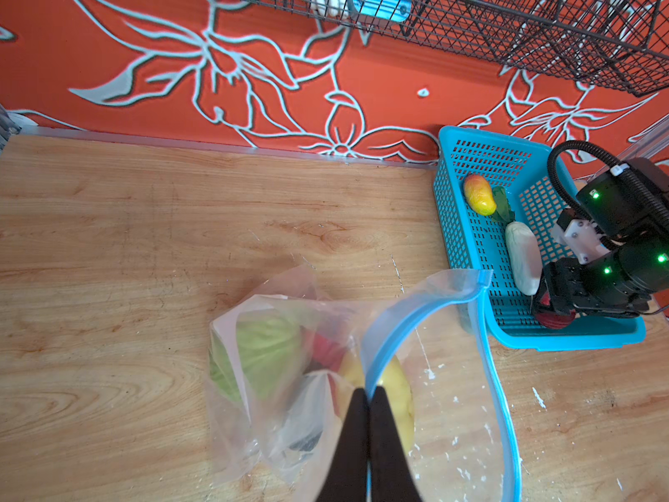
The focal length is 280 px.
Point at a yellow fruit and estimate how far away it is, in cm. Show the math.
Location: (478, 194)
Endpoints: (472, 174), (485, 215)
Size in pixels = √((485 − 472)² + (215 − 174)²) = 43 px
Real size ≈ 7.9 cm
Distance = focal length × real size / size in pixels = 280 × 7.9 / 43 = 51.4 cm
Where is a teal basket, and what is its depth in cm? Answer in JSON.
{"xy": [509, 159], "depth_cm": 55.8}
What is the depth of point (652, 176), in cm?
28.0
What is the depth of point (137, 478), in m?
0.276
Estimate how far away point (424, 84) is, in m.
0.467
